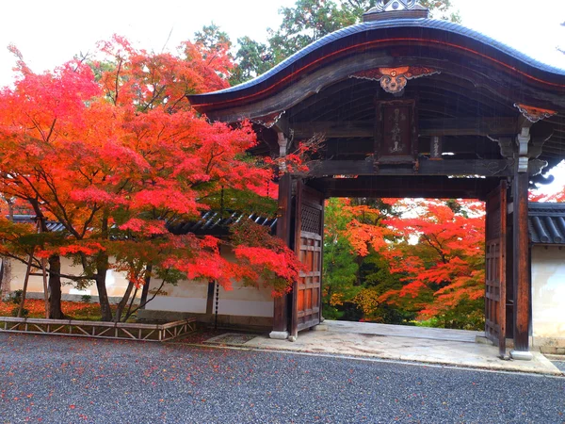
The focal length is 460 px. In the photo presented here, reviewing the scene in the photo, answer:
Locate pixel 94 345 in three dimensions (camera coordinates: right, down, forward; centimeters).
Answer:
(-306, 217, 755)

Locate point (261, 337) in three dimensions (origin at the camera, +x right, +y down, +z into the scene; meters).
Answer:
(-0.39, 2.32, 8.57)

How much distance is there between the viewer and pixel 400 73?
279 inches

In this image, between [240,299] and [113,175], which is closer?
[113,175]

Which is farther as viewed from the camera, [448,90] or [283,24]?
[283,24]

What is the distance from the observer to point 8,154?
6.96m

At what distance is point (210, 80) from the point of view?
36.2ft

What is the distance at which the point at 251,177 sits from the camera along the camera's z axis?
24.6 ft

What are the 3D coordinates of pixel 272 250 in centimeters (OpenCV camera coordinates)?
(-16, 64, 774)

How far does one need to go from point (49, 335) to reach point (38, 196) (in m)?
2.53

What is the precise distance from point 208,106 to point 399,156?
3.40 metres

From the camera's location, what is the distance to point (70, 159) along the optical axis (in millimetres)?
7047

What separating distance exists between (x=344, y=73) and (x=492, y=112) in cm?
275

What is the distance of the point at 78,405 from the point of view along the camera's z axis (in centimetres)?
453

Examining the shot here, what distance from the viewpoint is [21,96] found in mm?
7023

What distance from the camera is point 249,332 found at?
959 cm

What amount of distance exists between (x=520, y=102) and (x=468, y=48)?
3.68 feet

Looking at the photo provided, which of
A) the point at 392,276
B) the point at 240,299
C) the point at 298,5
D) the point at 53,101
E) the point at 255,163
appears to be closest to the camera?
the point at 53,101

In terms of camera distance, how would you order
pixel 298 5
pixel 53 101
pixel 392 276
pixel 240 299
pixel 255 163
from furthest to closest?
1. pixel 298 5
2. pixel 392 276
3. pixel 240 299
4. pixel 255 163
5. pixel 53 101

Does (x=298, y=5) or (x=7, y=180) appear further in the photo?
(x=298, y=5)

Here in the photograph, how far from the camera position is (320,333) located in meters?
9.75

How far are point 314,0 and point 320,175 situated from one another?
12579 millimetres

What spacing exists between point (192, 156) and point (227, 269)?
182cm
